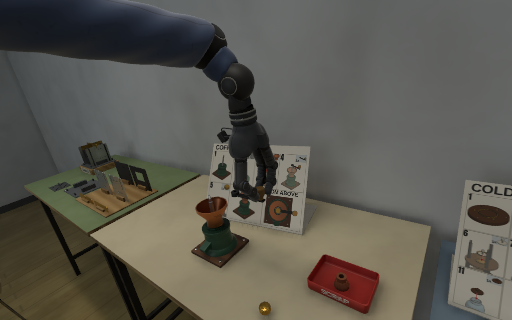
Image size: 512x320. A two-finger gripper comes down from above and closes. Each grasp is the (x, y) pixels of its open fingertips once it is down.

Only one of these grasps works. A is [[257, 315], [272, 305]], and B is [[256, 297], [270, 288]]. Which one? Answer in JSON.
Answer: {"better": "A", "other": "misses"}

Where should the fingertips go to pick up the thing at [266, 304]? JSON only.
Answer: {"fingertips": [[254, 313], [275, 309]]}

